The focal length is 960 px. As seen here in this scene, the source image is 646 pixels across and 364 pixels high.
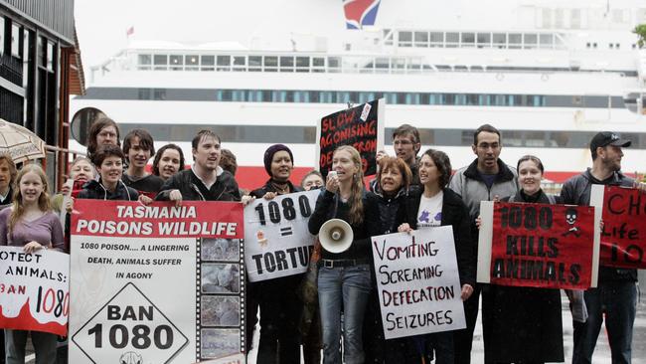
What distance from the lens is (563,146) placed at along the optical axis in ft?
186

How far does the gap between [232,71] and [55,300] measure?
51.9 meters

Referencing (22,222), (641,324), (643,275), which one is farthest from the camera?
(643,275)

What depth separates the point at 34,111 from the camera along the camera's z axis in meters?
15.5

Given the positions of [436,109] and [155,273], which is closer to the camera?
[155,273]

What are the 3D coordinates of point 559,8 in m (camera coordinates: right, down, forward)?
(15.82, -11.62, 64.56)

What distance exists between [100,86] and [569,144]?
28066mm

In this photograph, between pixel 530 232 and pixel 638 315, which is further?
pixel 638 315

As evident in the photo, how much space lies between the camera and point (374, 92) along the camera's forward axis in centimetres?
5675

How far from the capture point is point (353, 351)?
6738mm

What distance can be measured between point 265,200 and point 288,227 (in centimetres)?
28

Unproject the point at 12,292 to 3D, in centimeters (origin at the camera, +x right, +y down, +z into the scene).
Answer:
(-214, 76, 664)

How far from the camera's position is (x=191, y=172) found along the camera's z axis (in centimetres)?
706

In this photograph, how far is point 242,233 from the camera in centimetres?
691

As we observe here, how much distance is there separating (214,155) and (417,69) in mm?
52011

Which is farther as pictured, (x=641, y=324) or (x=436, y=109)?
(x=436, y=109)

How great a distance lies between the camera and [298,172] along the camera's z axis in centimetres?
5572

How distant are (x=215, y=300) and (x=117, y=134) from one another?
6.40ft

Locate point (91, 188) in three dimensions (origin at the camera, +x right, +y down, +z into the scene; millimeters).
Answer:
(-1674, 47, 6980)

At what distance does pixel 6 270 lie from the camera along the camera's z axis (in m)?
6.61

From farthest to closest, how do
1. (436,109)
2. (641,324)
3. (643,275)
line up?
(436,109), (643,275), (641,324)

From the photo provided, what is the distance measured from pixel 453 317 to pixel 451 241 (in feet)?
1.78

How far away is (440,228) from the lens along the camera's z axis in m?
6.77
